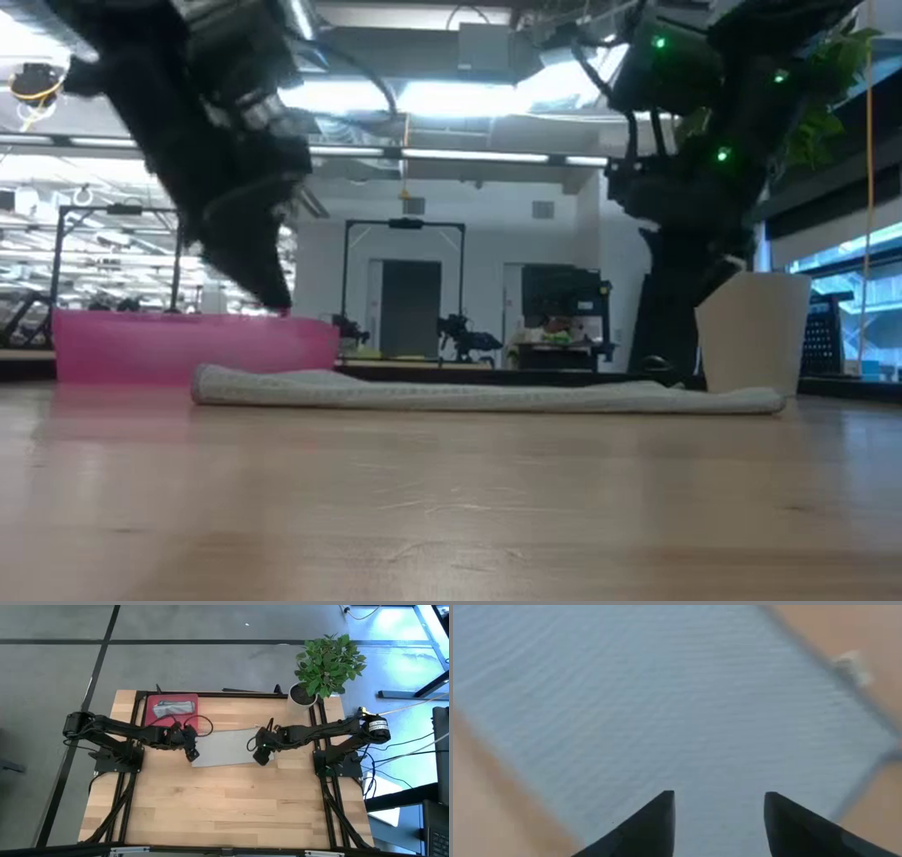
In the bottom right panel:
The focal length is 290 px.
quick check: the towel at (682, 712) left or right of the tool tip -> The lateral correction needed for the towel at (682, 712) is to the left.
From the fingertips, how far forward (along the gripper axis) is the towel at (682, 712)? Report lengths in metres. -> Projected onto the approach axis, the distance from the fingertips to the towel at (682, 712) comes to 0.079 metres.
